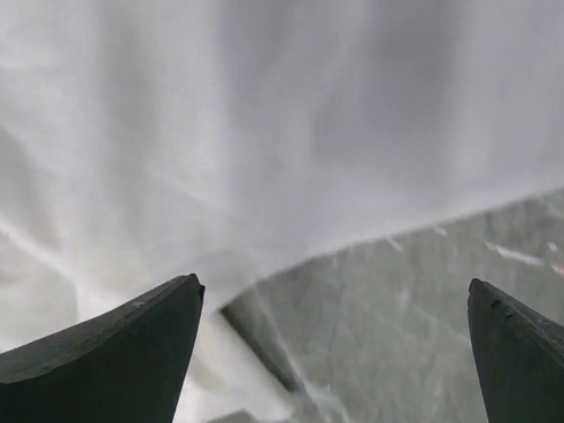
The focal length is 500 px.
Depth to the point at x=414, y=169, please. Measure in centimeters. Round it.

The point at x=414, y=169 sits about 18 cm away.

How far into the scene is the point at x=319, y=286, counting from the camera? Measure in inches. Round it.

8 in.

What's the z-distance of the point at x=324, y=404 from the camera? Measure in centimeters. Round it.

Looks like 25 cm.

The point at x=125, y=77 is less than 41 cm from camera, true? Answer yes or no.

yes

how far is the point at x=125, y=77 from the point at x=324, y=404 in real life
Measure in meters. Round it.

Roughly 0.18 m in a straight line.

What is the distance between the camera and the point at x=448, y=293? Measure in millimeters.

The camera is 199 mm from the point at x=448, y=293.

